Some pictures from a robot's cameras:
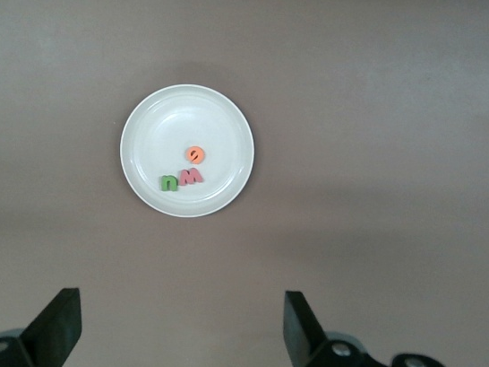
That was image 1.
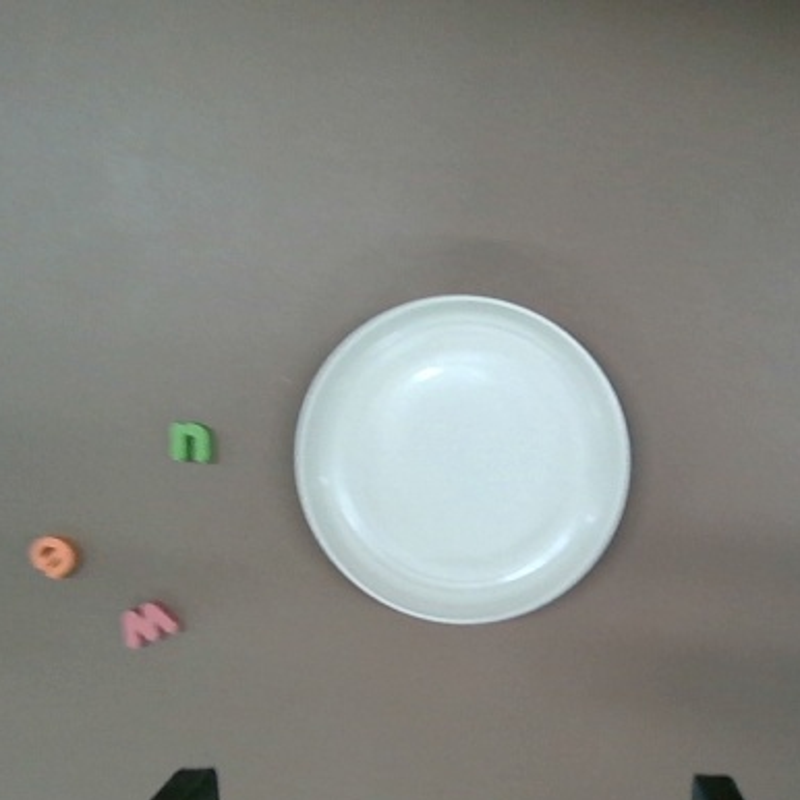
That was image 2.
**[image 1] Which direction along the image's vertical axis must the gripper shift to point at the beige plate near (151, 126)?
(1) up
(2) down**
1

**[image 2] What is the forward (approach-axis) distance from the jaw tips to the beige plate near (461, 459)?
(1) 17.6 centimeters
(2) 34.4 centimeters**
2

